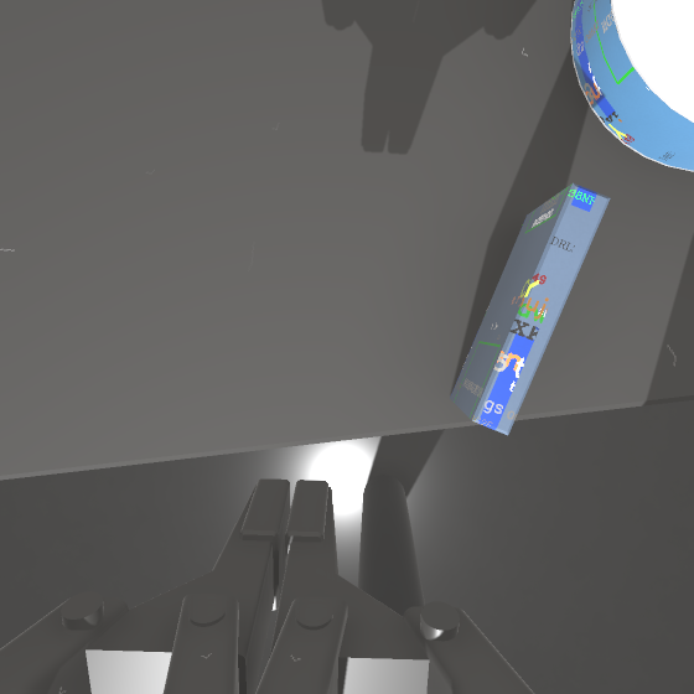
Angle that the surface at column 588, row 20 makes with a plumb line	0°
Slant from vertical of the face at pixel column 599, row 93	0°
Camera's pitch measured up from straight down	4°
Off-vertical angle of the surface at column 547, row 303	90°
